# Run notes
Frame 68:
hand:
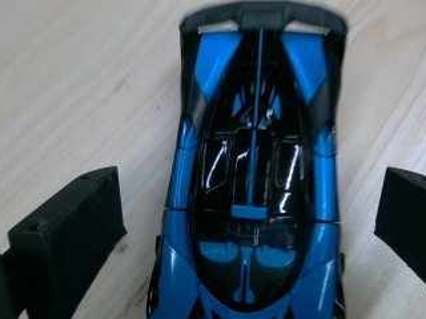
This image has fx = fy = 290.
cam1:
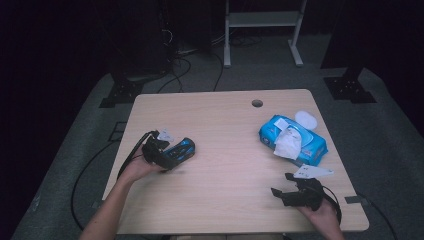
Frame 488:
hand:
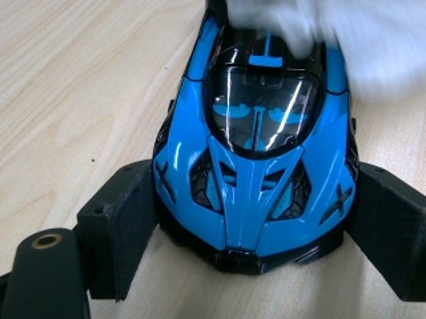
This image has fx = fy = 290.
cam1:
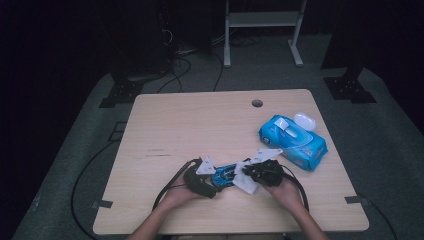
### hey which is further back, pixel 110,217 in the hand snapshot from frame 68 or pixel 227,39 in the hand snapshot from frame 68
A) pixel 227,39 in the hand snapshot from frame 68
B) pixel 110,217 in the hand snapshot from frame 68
A

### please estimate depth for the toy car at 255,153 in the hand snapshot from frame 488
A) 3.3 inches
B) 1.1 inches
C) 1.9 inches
A

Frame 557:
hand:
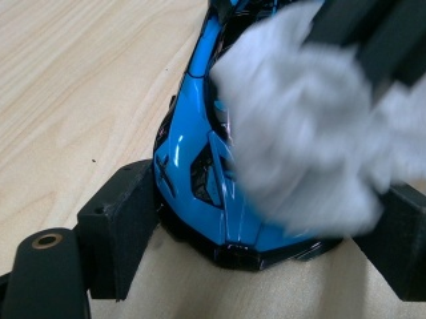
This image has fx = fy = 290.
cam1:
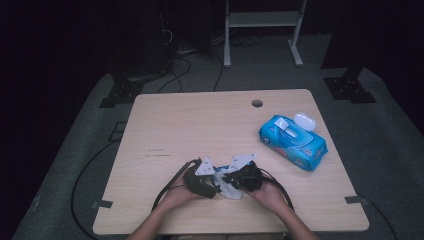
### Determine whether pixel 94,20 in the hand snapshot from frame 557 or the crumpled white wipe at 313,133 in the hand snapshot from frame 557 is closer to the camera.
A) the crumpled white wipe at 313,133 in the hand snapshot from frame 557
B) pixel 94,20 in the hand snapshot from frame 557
A

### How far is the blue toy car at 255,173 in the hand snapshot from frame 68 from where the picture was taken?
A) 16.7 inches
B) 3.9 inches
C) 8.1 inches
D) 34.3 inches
B

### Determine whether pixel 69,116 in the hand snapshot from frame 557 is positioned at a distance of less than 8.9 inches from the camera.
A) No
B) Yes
B

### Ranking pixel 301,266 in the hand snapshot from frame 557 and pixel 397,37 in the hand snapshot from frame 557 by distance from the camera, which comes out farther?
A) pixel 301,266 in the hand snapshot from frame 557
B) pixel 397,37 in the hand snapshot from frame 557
A

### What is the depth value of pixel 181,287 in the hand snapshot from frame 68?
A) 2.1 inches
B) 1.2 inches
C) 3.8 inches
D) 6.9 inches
C

